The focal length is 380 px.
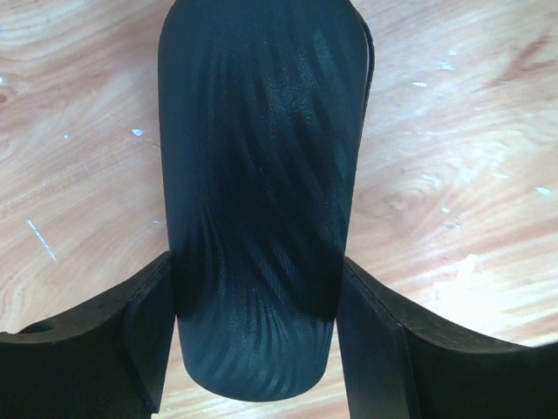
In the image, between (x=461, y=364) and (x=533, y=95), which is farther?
(x=533, y=95)

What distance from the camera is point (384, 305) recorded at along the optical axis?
95mm

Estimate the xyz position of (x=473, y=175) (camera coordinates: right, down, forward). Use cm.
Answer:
(8.0, -1.4, 15.8)

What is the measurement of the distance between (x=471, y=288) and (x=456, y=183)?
59 millimetres

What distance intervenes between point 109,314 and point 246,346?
61mm

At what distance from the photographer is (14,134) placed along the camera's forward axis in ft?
0.460

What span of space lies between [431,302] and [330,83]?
5.26 inches

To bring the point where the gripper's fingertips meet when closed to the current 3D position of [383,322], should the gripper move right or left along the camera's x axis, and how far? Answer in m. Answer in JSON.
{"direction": "right", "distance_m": 0.033}

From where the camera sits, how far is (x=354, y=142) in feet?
0.365

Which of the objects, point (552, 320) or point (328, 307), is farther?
point (552, 320)

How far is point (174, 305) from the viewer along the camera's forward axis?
0.133 metres

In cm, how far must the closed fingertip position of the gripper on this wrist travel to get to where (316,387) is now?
11.1

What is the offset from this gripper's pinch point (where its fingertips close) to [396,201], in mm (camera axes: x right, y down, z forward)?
(57, -23, 13)

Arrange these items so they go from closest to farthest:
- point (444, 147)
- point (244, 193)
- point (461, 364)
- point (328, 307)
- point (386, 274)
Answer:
point (461, 364), point (244, 193), point (328, 307), point (444, 147), point (386, 274)

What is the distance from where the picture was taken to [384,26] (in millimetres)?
130

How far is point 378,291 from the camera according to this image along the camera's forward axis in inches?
4.15

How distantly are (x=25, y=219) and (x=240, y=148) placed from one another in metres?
0.114

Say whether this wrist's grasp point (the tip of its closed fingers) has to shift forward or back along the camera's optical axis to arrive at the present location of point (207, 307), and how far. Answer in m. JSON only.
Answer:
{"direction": "back", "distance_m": 0.022}

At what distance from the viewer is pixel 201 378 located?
0.453ft

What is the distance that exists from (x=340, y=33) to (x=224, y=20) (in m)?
0.030

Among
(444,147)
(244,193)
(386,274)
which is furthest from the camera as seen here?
(386,274)

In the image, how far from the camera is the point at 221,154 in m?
0.107

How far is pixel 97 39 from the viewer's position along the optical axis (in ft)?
0.416

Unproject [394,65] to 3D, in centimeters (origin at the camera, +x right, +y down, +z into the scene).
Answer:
(4.1, -5.1, 13.6)

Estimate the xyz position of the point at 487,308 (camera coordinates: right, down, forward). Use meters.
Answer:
(0.105, 0.050, 0.193)
